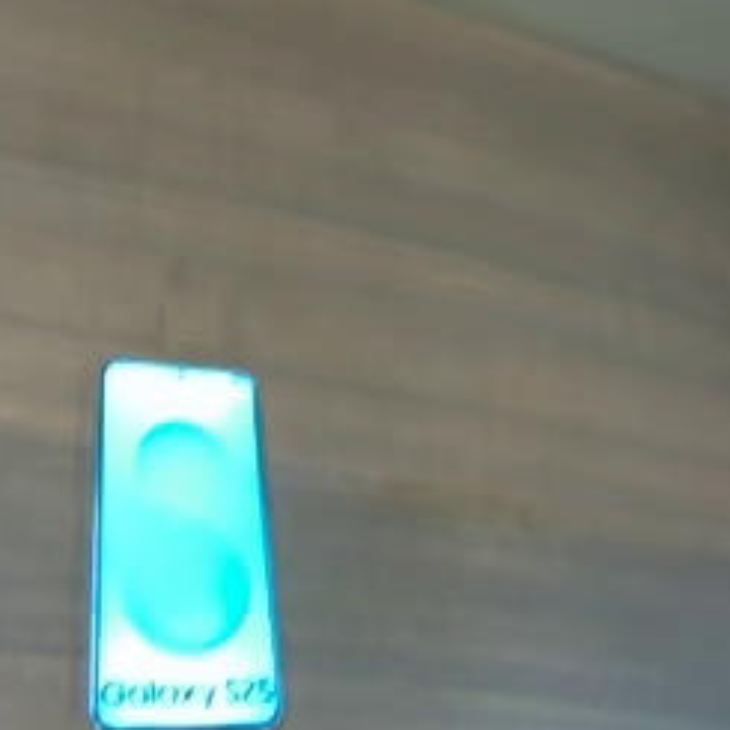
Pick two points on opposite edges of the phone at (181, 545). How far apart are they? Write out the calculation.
Real span ≈ 7.0 cm
Edges: (93, 545), (269, 545)
Span in pixels = 269 - 93 = 176 px
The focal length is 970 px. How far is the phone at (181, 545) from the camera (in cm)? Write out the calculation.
Distance = focal length · real span / span in pixels = 970 · 7.0 / 176 = 38.6 cm
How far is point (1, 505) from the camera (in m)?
0.36
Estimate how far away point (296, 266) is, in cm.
48.9
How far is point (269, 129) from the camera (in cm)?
54.2
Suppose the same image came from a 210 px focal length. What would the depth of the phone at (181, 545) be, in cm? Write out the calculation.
Distance = focal length · real span / span in pixels = 210 · 7.0 / 176 = 8.4 cm
